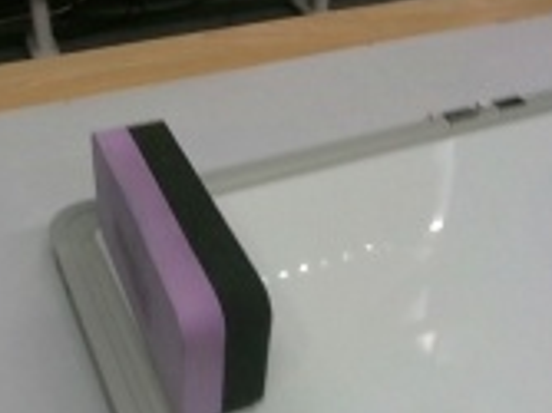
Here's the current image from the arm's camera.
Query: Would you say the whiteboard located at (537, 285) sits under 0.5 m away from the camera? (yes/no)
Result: Yes.
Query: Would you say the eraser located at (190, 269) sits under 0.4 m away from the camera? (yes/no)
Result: Yes.
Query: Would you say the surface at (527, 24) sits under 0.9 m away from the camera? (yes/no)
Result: Yes.
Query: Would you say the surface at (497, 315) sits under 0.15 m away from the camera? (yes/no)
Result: No.
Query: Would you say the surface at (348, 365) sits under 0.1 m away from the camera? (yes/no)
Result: No.
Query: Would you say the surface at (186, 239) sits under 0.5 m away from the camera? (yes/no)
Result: Yes.
